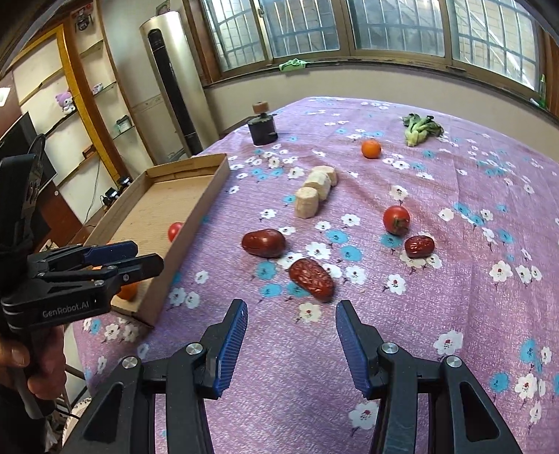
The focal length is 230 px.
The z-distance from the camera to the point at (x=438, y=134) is 37 cm.
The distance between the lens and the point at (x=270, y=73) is 141 cm.
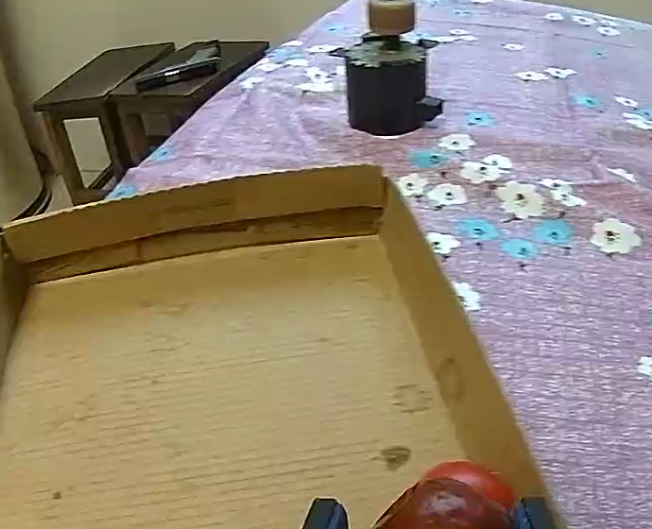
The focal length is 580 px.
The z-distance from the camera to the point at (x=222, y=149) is 38 cm.
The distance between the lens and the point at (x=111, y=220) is 28 cm.
